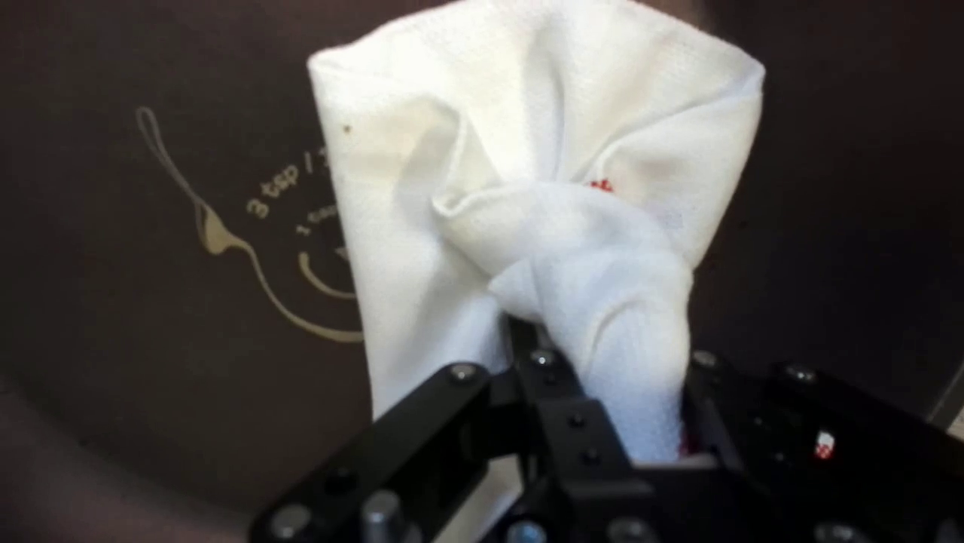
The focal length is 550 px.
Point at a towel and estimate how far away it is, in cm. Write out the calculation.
Position in the image: (540, 121)
Opposite edges: (332, 180), (708, 243)
Apparent size = sqrt((708 - 332)^2 + (243 - 180)^2) = 381 px
Real size: about 10.4 cm
Depth = focal length * real size / apparent size = 550 * 10.4 / 381 = 15.0 cm
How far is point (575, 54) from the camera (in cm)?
14.2
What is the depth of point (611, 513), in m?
0.078
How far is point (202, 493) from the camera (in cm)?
20.0
